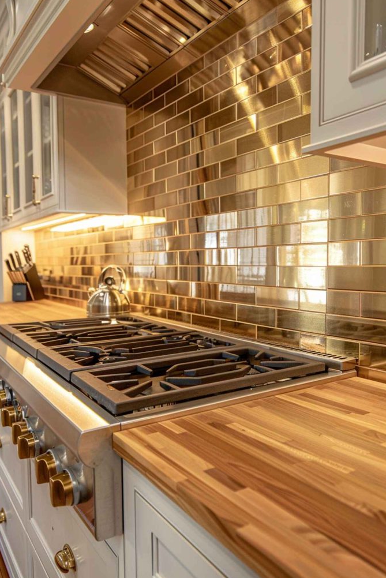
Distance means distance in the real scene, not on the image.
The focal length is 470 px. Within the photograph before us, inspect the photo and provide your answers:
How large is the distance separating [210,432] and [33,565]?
908mm

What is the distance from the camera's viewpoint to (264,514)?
1.64 feet

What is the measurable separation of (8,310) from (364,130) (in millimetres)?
2347

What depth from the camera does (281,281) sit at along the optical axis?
135 centimetres

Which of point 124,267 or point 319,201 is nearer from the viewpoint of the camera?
point 319,201

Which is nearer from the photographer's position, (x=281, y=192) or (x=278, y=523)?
(x=278, y=523)

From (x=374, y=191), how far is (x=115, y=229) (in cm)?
150

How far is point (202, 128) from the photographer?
1.65m

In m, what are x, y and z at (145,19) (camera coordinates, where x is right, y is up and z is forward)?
(-0.16, 0.88, 1.53)

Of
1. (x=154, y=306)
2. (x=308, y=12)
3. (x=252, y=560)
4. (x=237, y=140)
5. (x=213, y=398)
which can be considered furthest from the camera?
(x=154, y=306)

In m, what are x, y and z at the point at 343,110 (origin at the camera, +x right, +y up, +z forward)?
(0.21, 0.25, 0.66)

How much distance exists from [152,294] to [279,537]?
63.9 inches

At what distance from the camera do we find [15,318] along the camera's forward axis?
2166mm

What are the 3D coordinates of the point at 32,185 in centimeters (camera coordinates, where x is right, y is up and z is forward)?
(-86, 55, 251)

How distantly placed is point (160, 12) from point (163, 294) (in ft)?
3.30

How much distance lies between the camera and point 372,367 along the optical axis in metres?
1.08

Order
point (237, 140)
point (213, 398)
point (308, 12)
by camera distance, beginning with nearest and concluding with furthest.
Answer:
1. point (213, 398)
2. point (308, 12)
3. point (237, 140)

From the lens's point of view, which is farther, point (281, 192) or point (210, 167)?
point (210, 167)

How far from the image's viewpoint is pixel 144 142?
6.65 feet

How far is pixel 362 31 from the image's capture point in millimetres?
637

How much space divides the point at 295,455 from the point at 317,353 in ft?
1.81

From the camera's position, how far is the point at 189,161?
173cm

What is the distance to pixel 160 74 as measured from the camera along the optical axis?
71.3 inches
